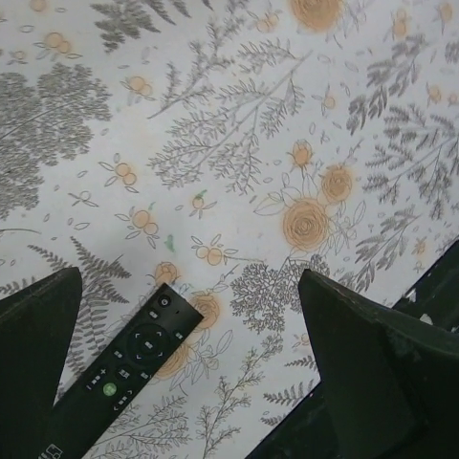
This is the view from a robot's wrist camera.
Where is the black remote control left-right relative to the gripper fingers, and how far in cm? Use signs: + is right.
-4.8
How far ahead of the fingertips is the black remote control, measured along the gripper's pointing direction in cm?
0.9
